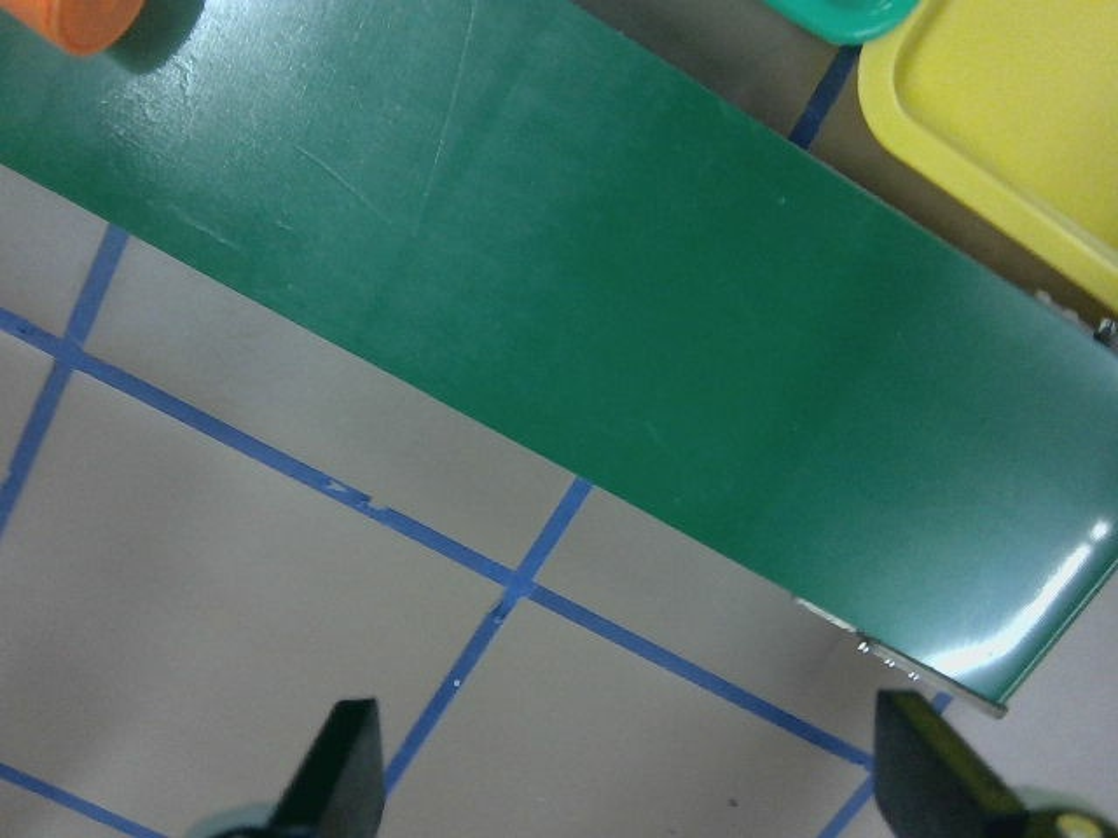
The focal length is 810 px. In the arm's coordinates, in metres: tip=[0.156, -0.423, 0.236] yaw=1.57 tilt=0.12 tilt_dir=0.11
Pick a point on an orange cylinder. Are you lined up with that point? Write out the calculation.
Orange cylinder: pixel (82, 27)
Going straight down, the gripper lands at: (586, 465)
Offset right in the picture ≈ -0.163 m
Offset up in the picture ≈ 0.162 m
Picture right, in the arm's axes = (cos(yaw), sin(yaw)) = (cos(1.57), sin(1.57)) = (0.001, 1.000)
Picture up, in the arm's axes = (-sin(yaw), cos(yaw)) = (-1.000, 0.001)
Move = offset right · picture right + offset up · picture up = -0.163 · (0.001, 1.000) + 0.162 · (-1.000, 0.001) = (-0.162, -0.163) m
Goal = tip + move = (0.156, -0.423) + (-0.162, -0.163) = (-0.006, -0.586) m
Distance to move = √((-0.162)² + (-0.163)²) = 0.230 m
Lined up (within 0.02 m)? 0.230 ≥ 0.02, so no
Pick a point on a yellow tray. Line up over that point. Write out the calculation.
Yellow tray: pixel (991, 95)
Going straight down, the gripper lands at: (586, 465)
Offset right in the picture ≈ 0.180 m
Offset up in the picture ≈ 0.144 m
Picture right, in the arm's axes = (cos(yaw), sin(yaw)) = (cos(1.57), sin(1.57)) = (0.001, 1.000)
Picture up, in the arm's axes = (-sin(yaw), cos(yaw)) = (-1.000, 0.001)
Move = offset right · picture right + offset up · picture up = 0.180 · (0.001, 1.000) + 0.144 · (-1.000, 0.001) = (-0.144, 0.180) m
Goal = tip + move = (0.156, -0.423) + (-0.144, 0.180) = (0.012, -0.243) m
Distance to move = √((-0.144)² + 0.180²) = 0.231 m
Lined up before the move (within 0.02 m)? 0.231 ≥ 0.02, so no
